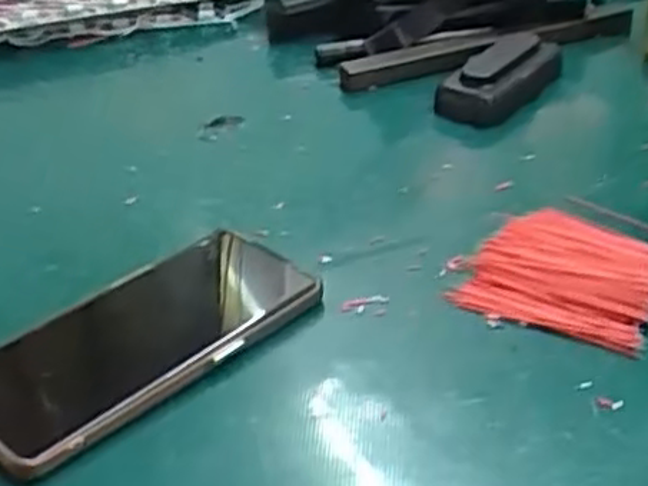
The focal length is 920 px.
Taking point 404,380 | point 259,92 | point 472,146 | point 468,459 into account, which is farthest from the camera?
point 259,92

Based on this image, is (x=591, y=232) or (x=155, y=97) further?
(x=155, y=97)

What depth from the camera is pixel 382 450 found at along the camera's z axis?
35.9 cm

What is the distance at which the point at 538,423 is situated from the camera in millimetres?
366

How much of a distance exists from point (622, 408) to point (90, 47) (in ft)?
1.73

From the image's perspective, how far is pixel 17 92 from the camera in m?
0.69

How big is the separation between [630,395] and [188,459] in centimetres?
18.1

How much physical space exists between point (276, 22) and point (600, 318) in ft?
1.33

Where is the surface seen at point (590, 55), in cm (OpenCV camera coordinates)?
(19.2, -13.6, 66.4)

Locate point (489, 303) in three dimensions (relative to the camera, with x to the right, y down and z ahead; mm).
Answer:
(77, 28, 426)

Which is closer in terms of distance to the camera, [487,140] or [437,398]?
[437,398]

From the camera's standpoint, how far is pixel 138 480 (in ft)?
1.15

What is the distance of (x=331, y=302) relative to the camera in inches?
17.10

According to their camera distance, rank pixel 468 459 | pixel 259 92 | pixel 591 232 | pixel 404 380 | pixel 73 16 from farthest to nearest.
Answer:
1. pixel 73 16
2. pixel 259 92
3. pixel 591 232
4. pixel 404 380
5. pixel 468 459

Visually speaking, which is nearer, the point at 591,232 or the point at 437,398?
the point at 437,398

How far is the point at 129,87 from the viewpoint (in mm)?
658

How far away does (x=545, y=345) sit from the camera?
403 mm

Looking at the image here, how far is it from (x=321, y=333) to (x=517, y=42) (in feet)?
0.94

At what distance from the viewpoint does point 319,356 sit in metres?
0.41

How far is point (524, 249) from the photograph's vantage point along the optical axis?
44.1 cm

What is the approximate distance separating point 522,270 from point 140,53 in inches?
15.53

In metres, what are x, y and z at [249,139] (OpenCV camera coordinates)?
(-0.048, -0.066, 0.590)

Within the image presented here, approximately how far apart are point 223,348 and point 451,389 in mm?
98
